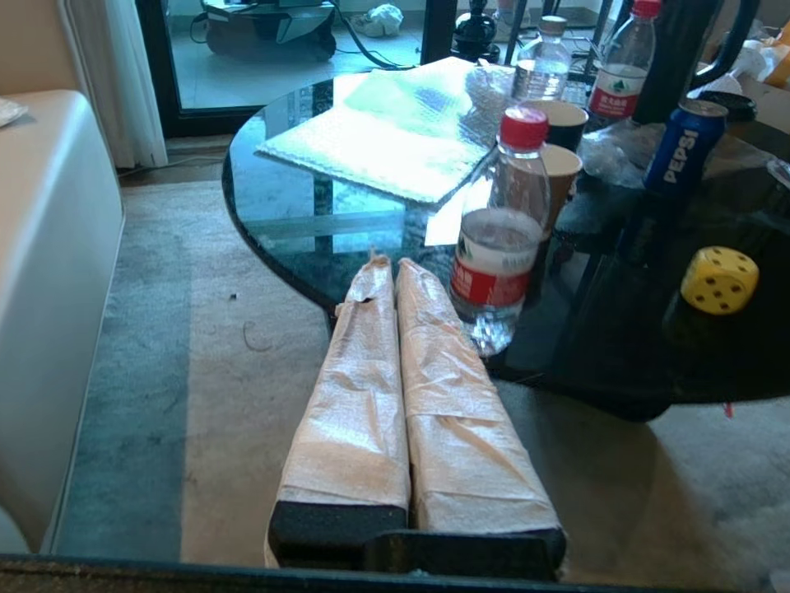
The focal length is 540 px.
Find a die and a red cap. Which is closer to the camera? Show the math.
Die: pixel (720, 281), depth ~ 51.6 cm
Red cap: pixel (522, 130), depth ~ 37.0 cm
Depths: 37.0 < 51.6
Closer: red cap
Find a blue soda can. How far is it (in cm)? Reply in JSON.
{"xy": [694, 133], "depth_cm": 65.3}
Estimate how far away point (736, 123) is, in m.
0.709
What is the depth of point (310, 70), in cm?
237.6
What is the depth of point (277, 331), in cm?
114.1
